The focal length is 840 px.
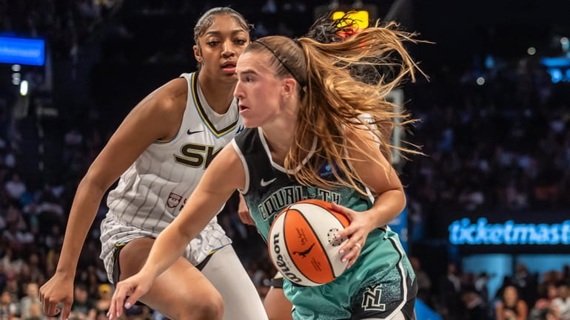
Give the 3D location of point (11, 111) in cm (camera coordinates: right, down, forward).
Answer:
(-594, -106, 1822)

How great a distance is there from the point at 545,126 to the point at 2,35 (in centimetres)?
1173

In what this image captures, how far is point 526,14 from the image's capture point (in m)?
22.5

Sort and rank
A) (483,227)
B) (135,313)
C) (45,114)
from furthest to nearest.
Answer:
1. (45,114)
2. (483,227)
3. (135,313)

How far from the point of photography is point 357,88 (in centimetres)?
332

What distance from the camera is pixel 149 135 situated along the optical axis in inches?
152

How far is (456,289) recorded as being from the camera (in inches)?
508

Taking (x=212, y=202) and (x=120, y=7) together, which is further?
(x=120, y=7)

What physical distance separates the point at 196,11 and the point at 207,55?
1587 cm

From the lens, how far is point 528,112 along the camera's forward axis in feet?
59.7

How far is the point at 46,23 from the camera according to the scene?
1966 cm

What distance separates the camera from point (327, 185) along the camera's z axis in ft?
10.5

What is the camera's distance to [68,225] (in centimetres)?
382

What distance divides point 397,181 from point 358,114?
308 millimetres

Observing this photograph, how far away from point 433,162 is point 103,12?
8.78 m

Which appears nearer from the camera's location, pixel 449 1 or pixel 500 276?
pixel 500 276

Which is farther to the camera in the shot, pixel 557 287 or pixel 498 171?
pixel 498 171

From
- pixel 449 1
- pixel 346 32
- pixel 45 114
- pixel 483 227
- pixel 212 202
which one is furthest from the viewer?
pixel 449 1

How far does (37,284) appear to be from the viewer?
1136 centimetres

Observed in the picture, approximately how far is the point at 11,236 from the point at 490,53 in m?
13.5

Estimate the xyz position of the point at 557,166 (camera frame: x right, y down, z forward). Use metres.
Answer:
(5.29, 0.13, 16.25)

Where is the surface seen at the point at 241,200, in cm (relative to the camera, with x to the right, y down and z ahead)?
(-22, 21, 429)
